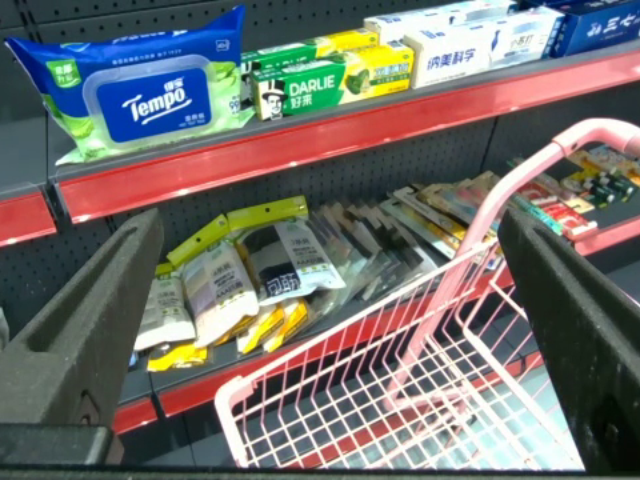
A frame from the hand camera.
Weighing the spot at (199, 218) against the spot at (492, 39) for camera distance, the nearer is the spot at (492, 39).
Weighing the spot at (379, 159) against the pink cart near (596, 134) for camera distance, the nearer is the pink cart near (596, 134).
Weighing the spot at (171, 284) against the spot at (56, 26) for camera distance, the nearer is the spot at (56, 26).
Weighing the spot at (615, 226) against the spot at (262, 124) for camera distance, the nearer is the spot at (262, 124).
